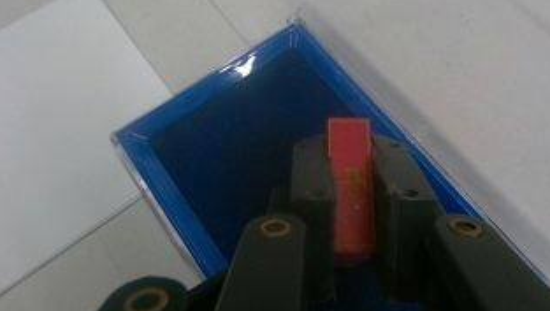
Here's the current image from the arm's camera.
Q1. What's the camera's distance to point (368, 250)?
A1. 8.5 cm

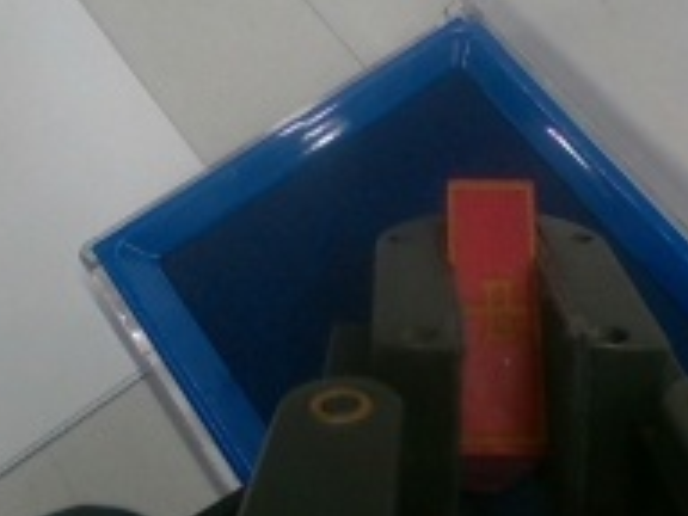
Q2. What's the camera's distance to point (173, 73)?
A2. 16.9 cm

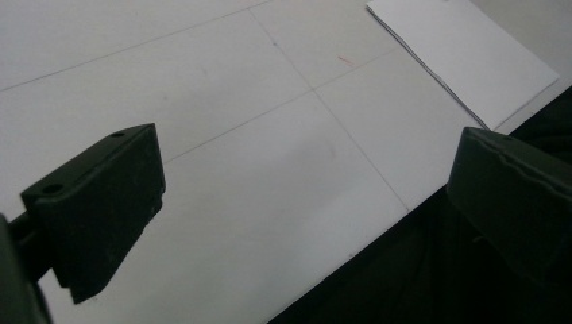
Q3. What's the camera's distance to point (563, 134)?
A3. 23.1 cm

